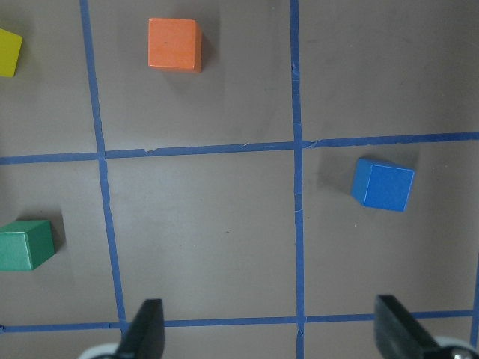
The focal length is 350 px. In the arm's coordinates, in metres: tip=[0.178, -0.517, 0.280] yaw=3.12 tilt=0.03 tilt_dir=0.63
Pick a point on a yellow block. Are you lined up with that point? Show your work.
Yellow block: at (10, 41)
Where the gripper would land: (256, 195)
Error right in the image ≈ -0.276 m
Error up in the image ≈ 0.190 m
Image right, in the arm's axes = (cos(yaw), sin(yaw)) = (cos(3.12), sin(3.12)) = (-1.000, 0.022)
Image up, in the arm's axes = (-sin(yaw), cos(yaw)) = (-0.022, -1.000)
Move = error right × image right + error up × image up = -0.276 × (-1.000, 0.022) + 0.190 × (-0.022, -1.000) = (0.272, -0.196) m
Goal = tip + move = (0.178, -0.517) + (0.272, -0.196) = (0.450, -0.713) m
Distance to move = √(0.272² + (-0.196)²) = 0.335 m
Lined up (within 0.02 m)? 0.335 ≥ 0.02, so no
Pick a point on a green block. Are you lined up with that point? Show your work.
Green block: at (25, 239)
Where the gripper would land: (256, 195)
Error right in the image ≈ -0.273 m
Error up in the image ≈ -0.038 m
Image right, in the arm's axes = (cos(yaw), sin(yaw)) = (cos(3.12), sin(3.12)) = (-1.000, 0.022)
Image up, in the arm's axes = (-sin(yaw), cos(yaw)) = (-0.022, -1.000)
Move = error right × image right + error up × image up = -0.273 × (-1.000, 0.022) + (-0.038) × (-0.022, -1.000) = (0.274, 0.032) m
Goal = tip + move = (0.178, -0.517) + (0.274, 0.032) = (0.452, -0.485) m
Distance to move = √(0.274² + 0.032²) = 0.276 m
Lined up (within 0.02 m)? 0.276 ≥ 0.02, so no
